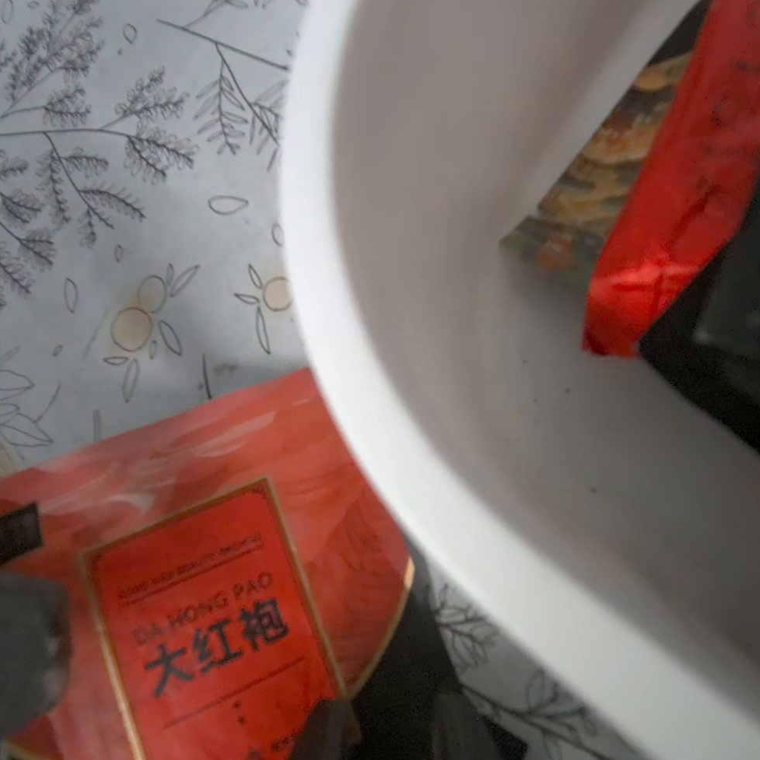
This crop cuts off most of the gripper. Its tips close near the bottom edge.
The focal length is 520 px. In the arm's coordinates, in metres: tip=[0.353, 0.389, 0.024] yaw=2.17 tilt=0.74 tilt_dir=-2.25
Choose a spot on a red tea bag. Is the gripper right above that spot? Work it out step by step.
Red tea bag: pixel (217, 624)
Going straight down, the gripper lands at: (397, 724)
Offset right in the picture ≈ -0.032 m
Offset up in the picture ≈ 0.016 m
Picture right, in the arm's axes = (cos(yaw), sin(yaw)) = (cos(2.17), sin(2.17)) = (-0.564, 0.826)
Picture up, in the arm's axes = (-sin(yaw), cos(yaw)) = (-0.826, -0.564)
Move = offset right * picture right + offset up * picture up = -0.032 * (-0.564, 0.826) + 0.016 * (-0.826, -0.564) = (0.005, -0.035) m
Target = tip + move = (0.353, 0.389) + (0.005, -0.035) = (0.358, 0.354) m
Length of the move = sqrt(0.005^2 + (-0.035)^2) = 0.035 m
Lined up (within 0.02 m)? 0.035 >= 0.02, so no
